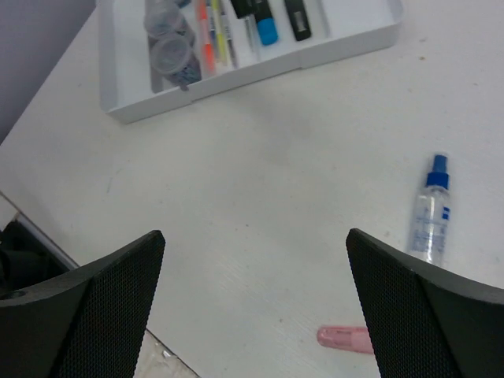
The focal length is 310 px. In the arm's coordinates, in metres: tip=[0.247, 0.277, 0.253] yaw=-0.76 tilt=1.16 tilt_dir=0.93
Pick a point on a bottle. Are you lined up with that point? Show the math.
Bottle: pixel (430, 214)
Going straight down, the gripper lands at: (311, 259)
Offset right in the picture: about 0.132 m
Offset up in the picture: about 0.044 m
Picture right, in the arm's axes = (cos(yaw), sin(yaw)) = (cos(-0.76), sin(-0.76)) = (0.725, -0.689)
Picture up, in the arm's axes = (-sin(yaw), cos(yaw)) = (0.689, 0.725)
Move = offset right * picture right + offset up * picture up = 0.132 * (0.725, -0.689) + 0.044 * (0.689, 0.725) = (0.126, -0.059) m
Target = tip + move = (0.247, 0.277) + (0.126, -0.059) = (0.373, 0.218) m
Distance to move = sqrt(0.126^2 + (-0.059)^2) = 0.139 m
Lined up (within 0.02 m)? 0.139 >= 0.02, so no
